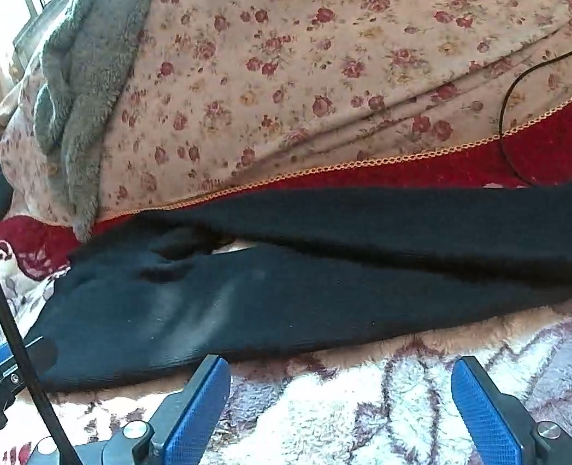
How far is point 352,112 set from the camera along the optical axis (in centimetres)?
37.4

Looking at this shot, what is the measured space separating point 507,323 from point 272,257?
6.90 inches

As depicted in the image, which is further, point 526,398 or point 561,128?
point 561,128

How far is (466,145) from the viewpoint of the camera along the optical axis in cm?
34.3

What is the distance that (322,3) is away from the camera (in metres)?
0.39

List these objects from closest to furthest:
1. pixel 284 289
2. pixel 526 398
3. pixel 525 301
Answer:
pixel 526 398 < pixel 525 301 < pixel 284 289

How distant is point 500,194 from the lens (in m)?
0.22

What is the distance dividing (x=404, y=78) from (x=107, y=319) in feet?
1.33

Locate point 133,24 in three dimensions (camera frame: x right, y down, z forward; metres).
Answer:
(-0.276, -0.364, 0.460)

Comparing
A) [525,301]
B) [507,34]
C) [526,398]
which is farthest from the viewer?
[507,34]

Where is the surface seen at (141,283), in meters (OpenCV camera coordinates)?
(-0.138, 0.045, 0.297)

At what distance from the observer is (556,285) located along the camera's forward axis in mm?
151

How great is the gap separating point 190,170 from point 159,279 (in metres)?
0.23

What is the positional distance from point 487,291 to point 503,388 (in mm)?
62

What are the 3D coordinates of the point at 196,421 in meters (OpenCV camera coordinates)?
(-0.026, 0.050, 0.080)

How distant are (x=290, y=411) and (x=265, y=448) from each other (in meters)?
0.03

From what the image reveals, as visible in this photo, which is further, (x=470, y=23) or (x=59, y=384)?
(x=470, y=23)

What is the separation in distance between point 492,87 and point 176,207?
1.523ft

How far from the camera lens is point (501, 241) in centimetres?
18.1

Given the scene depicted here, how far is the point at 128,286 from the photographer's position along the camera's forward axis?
305mm

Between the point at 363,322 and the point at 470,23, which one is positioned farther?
the point at 470,23

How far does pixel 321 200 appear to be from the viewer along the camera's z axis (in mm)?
305

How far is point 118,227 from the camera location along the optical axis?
45.6cm
